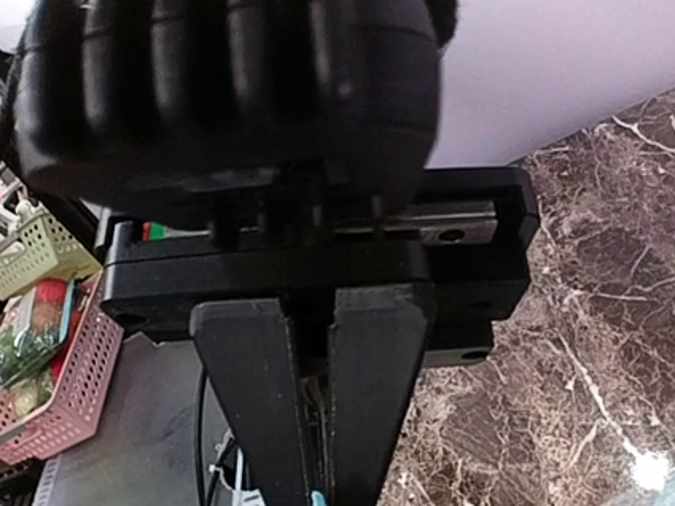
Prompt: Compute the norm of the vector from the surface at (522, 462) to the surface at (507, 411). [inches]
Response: About 1.8 inches.

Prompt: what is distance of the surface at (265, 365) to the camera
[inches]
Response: About 4.1 inches.

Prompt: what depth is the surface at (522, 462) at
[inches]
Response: About 13.4 inches.

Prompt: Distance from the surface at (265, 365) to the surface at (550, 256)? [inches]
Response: About 16.4 inches.

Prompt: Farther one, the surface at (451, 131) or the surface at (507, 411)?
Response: The surface at (451, 131).

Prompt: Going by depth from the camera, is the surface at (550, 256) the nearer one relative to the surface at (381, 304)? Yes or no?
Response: No.

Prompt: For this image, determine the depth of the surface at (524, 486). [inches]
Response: About 12.8 inches.

